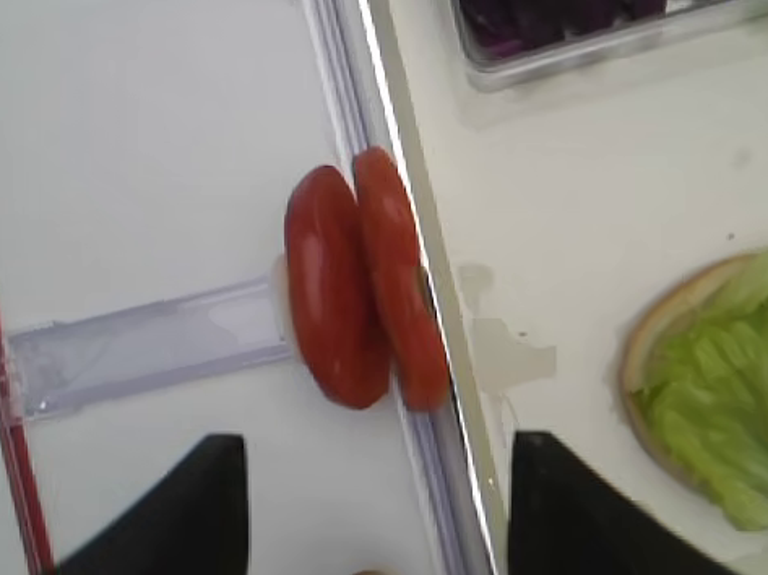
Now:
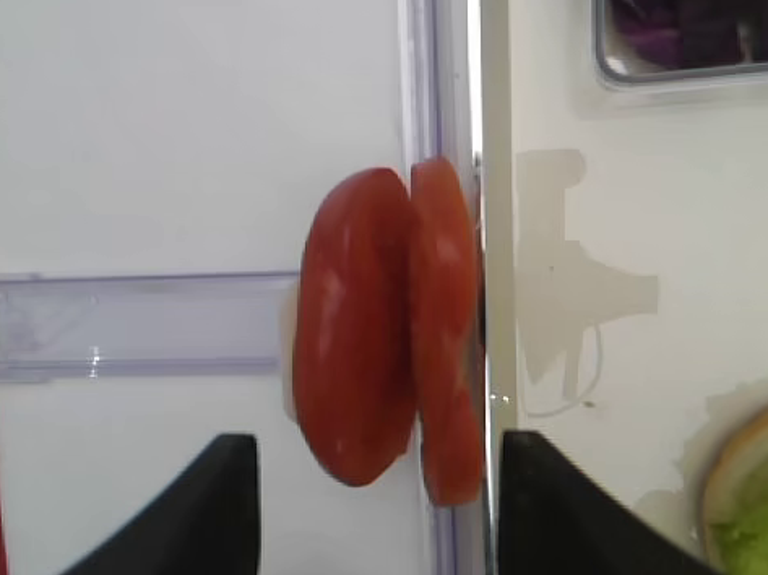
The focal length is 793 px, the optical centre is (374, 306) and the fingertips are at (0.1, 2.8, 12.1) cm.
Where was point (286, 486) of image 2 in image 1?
[293, 453]
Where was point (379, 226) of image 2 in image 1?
[336, 207]
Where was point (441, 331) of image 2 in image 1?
[396, 266]
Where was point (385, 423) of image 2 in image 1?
[367, 364]
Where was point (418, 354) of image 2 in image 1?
[381, 297]
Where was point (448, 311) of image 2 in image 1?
[400, 249]
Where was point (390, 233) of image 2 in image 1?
[344, 216]
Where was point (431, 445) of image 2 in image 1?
[405, 360]
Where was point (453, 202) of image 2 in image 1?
[389, 171]
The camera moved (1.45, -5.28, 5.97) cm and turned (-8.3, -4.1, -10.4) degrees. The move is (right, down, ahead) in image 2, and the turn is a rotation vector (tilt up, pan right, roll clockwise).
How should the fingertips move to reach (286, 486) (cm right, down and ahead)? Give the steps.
In image 1: (293, 453)
Lens distortion: small
With the camera's turn undone = (293, 453) rotated by (8.3, 4.1, 10.4) degrees = (336, 325)
Parallax in y = 325 - 486 = -161 px
Pixels from centre = 325 - 306 = 19 px
Depth = (focal length × move down - pixels from centre × move ahead) / parallax = (793 × (-5.28) - 19 × 5.97) / (-161) = (-4187.04 - 113.43) / (-161) = -4300.47 / (-161) = 26.7 cm
Right of the camera = (x - centre x) × depth / focal length = (286 - 374) × 26.7 / 793 = -3.0 cm
Down from the camera = (y - centre y) × depth / focal length = (486 - 306) × 26.7 / 793 = 6.1 cm
Offset = (right, down, depth) - fingertips = (-3.0, 6.1, 26.7) - (0.1, 2.8, 12.1) = (-3.1, 3.3, 14.6) cm
Between the fingers? no
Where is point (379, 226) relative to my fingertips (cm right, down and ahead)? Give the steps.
In image 1: (336, 207)
Lens distortion: small
With the camera's turn undone = (336, 207) rotated by (8.3, 4.1, 10.4) degrees = (422, 88)
Parallax in y = 88 - 226 = -138 px
Pixels from centre = 88 - 306 = -218 px
Depth = (focal length × move down - pixels from centre × move ahead) / parallax = (793 × (-5.28) - (-218) × 5.97) / (-138) = (-4187.04 - (-1301.46)) / (-138) = -2885.58 / (-138) = 20.9 cm
Right of the camera = (x - centre x) × depth / focal length = (379 - 374) × 20.9 / 793 = 0.1 cm
Down from the camera = (y - centre y) × depth / focal length = (226 - 306) × 20.9 / 793 = -2.1 cm
Offset = (right, down, depth) - fingertips = (0.1, -2.1, 20.9) - (0.1, 2.8, 12.1) = (0.0, -4.9, 8.8) cm
Between the fingers? no
